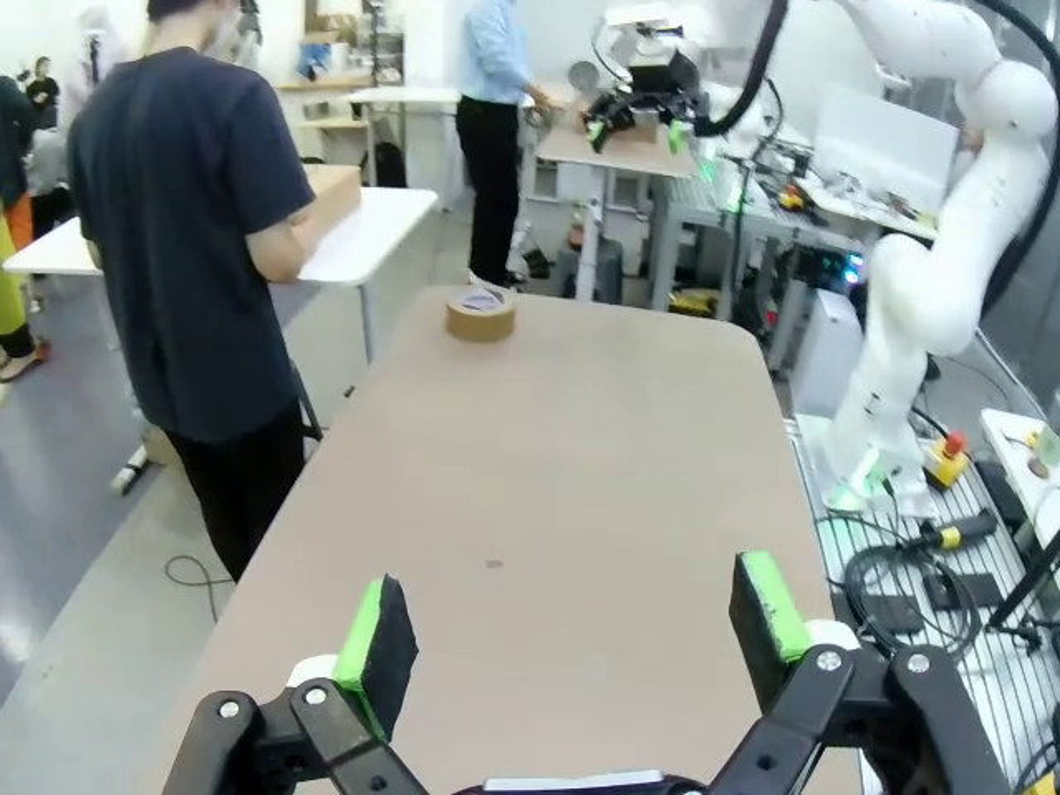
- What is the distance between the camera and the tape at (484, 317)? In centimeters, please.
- About 88.0 centimeters.
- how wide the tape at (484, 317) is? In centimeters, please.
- 10.4 centimeters
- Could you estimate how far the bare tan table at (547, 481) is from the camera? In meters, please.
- 0.677 meters from the camera.
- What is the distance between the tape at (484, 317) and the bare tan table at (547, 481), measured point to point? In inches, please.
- About 12.1 inches.
